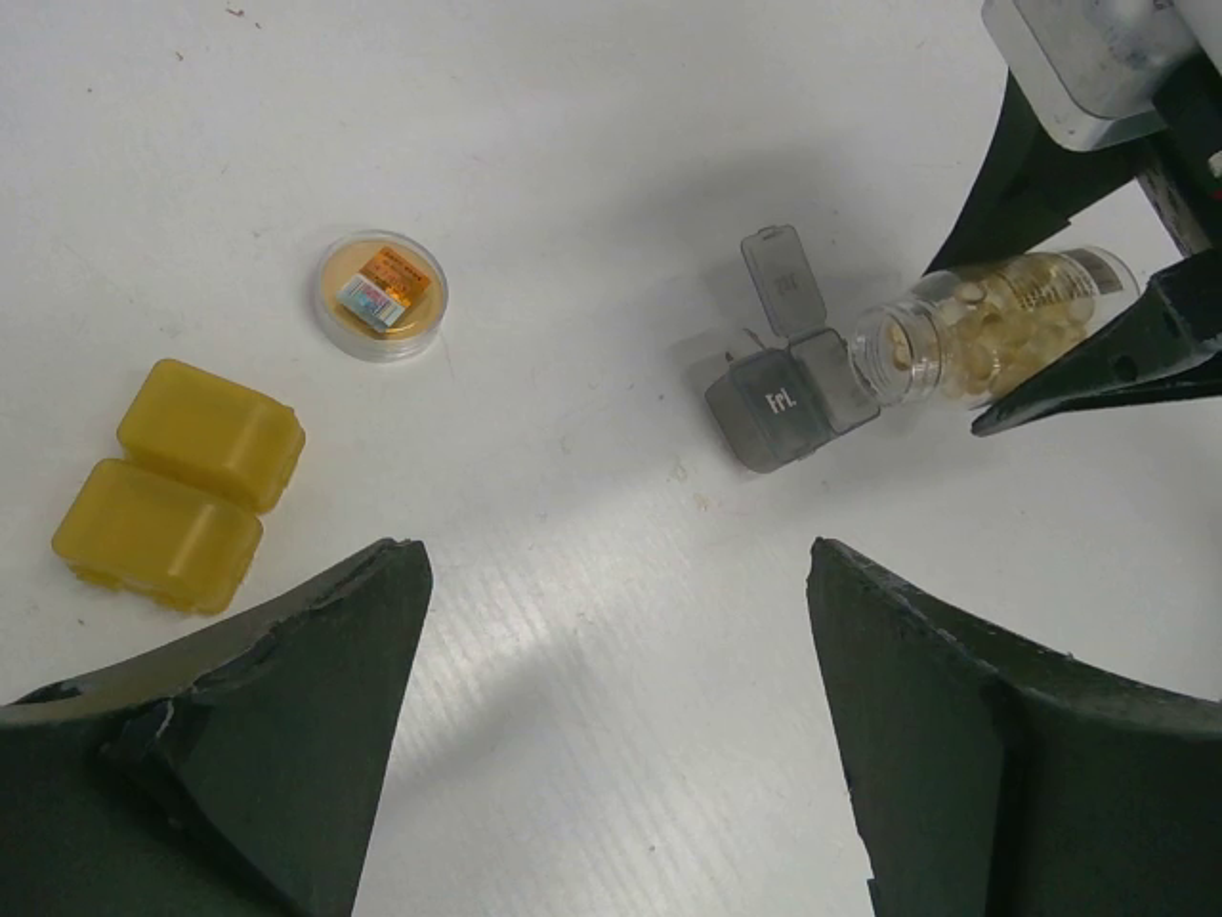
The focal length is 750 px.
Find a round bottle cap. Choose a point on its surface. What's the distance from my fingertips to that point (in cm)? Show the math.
Where the fingertips would meet: at (612, 557), depth ≈ 14.9 cm
Round bottle cap: at (379, 285), depth ≈ 22.7 cm
Forward = object depth - fingertip depth = 22.7 - 14.9 = 7.8 cm
Right of the fingertips ≈ -7.1 cm
Down from the fingertips ≈ -7.3 cm
Total distance = √(forward² + right² + down²) = √(7.8² + (-7.1)² + (-7.3)²) = 12.8 cm
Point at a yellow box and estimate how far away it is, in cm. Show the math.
Pixel: (142, 533)
Edge pixels: (136, 591), (178, 482)
Apparent size = √((178 - 136)² + (591 - 482)²) = 117 px
Actual size ≈ 2.8 cm
Depth = focal length × actual size / apparent size = 750 × 2.8 / 117 = 17.9 cm
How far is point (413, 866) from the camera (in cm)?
19.8
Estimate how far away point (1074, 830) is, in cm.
6.2
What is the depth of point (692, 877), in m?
0.22
